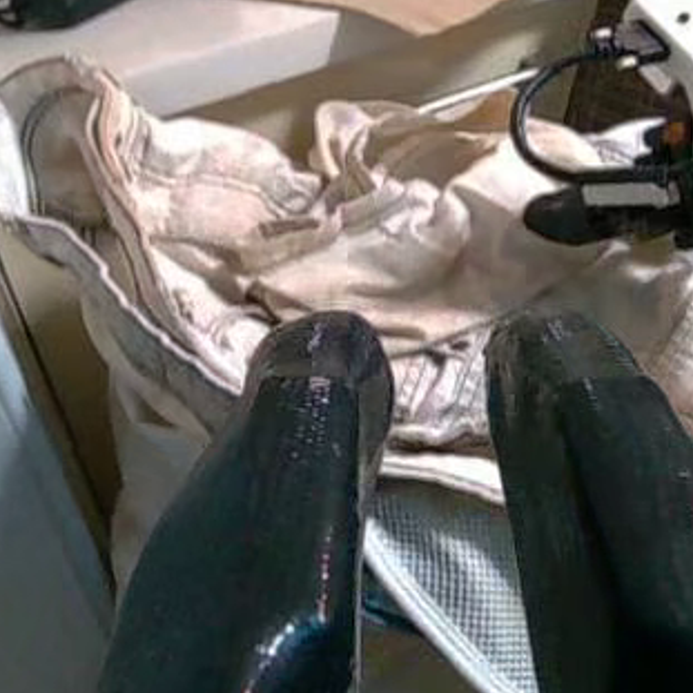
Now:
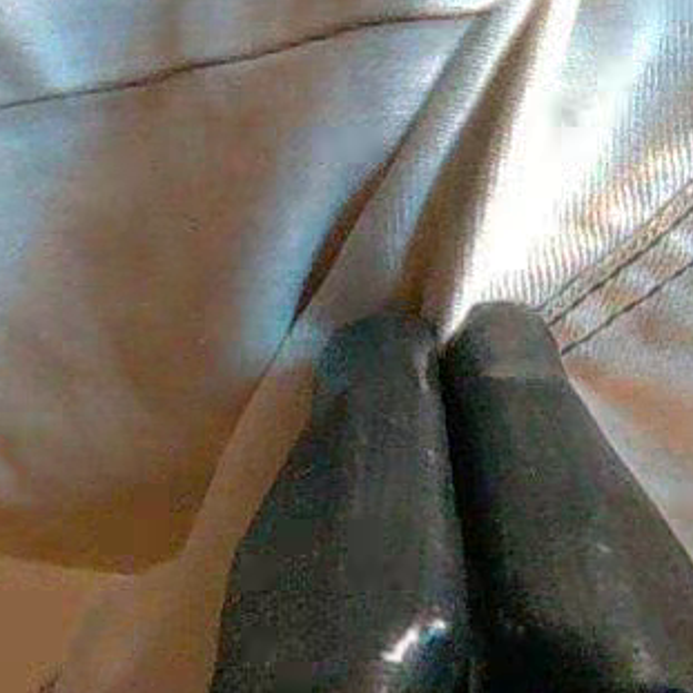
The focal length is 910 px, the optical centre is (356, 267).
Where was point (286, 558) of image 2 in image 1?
on the gripper
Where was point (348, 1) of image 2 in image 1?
out of view
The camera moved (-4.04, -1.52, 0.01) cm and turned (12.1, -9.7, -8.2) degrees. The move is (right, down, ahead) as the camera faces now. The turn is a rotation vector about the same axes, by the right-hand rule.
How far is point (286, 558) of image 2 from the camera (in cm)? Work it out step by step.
Same point in image 1: it moves with the camera, so can't triangulate
Estimated depth ≈ 6.2 cm
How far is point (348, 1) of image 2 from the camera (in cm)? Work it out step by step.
Same point in image 1: out of view, so can't triangulate
Estimated depth ≈ 9.8 cm
